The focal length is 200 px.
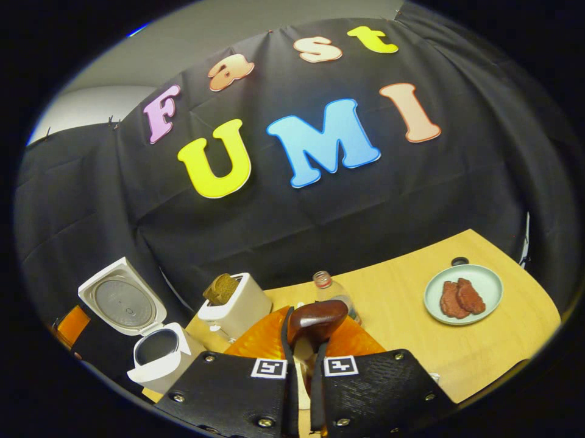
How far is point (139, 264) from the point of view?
0.80 meters

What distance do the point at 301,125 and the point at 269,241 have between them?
1.634 feet

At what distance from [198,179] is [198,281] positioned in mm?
563

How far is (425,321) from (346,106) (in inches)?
29.95

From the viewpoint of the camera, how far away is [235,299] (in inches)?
17.52

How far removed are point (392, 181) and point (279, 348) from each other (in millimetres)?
664

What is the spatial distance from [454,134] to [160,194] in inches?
50.96

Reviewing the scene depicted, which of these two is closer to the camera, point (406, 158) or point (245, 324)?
point (245, 324)

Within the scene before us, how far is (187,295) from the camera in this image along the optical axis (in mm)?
887

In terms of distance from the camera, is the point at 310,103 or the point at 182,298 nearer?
the point at 310,103

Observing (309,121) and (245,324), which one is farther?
(309,121)

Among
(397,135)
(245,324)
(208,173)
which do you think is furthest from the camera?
(208,173)

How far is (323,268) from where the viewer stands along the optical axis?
0.73m

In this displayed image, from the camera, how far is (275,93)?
590 mm

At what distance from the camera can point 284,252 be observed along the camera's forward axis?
0.73 m

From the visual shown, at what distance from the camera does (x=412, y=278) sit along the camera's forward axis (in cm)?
44.2

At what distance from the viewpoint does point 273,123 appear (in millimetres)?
621

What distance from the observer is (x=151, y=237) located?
2.696 feet

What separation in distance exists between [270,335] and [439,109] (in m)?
0.89

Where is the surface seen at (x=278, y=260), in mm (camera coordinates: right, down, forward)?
(-57, 184, 746)

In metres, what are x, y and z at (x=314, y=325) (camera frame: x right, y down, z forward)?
(0.010, 0.060, 0.083)

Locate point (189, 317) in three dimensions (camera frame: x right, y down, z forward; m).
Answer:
(-0.639, 0.669, 0.923)

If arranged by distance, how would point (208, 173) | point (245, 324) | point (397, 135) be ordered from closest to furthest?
point (245, 324) → point (397, 135) → point (208, 173)
